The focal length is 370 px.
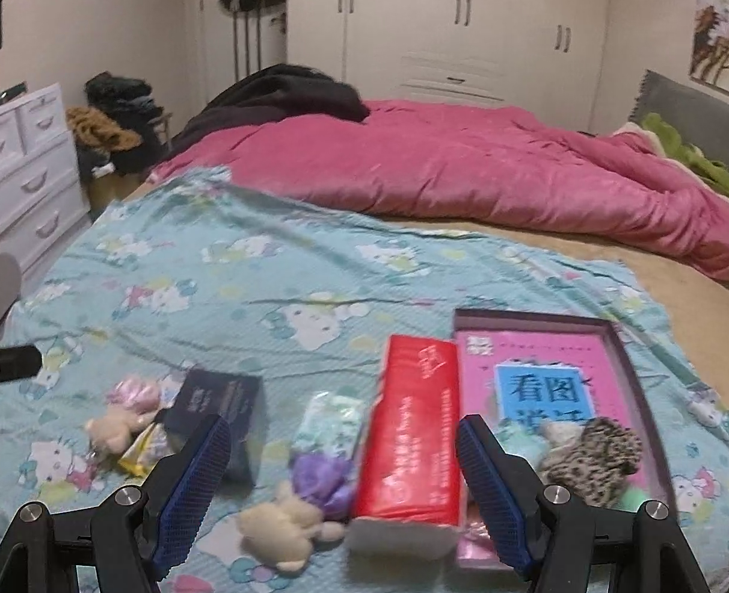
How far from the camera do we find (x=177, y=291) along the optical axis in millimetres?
468

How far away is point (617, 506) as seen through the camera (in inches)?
9.08

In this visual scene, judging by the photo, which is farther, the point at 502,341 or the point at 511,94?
the point at 511,94

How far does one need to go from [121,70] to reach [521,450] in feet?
8.889

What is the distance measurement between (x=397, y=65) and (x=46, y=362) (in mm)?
2640

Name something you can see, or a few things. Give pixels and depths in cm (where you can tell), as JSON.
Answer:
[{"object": "light blue cartoon-cat sheet", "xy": [234, 283], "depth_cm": 49.0}, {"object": "green ball", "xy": [637, 496], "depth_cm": 22.5}, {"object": "green floral tissue packet", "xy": [330, 427], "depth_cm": 32.1}, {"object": "shallow purple-rimmed tray", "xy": [626, 369], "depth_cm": 36.3}, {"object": "bed", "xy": [715, 343]}, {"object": "rumpled pink quilt", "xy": [474, 174], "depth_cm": 67.9}]

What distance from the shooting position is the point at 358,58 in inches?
87.18

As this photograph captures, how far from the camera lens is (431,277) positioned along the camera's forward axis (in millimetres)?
535

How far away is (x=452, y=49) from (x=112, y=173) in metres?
2.265

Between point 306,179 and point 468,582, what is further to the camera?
point 306,179

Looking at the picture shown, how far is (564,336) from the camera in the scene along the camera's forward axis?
0.433m

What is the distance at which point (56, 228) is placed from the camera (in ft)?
3.519

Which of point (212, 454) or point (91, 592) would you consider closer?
point (212, 454)

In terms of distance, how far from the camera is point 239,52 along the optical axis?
2598mm

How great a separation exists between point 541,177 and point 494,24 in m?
2.205

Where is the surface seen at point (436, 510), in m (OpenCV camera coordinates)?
(0.047, 0.134, 0.204)

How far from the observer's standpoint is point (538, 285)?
52.6 centimetres

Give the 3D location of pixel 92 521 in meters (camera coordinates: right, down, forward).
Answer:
(-0.061, 0.050, 0.055)
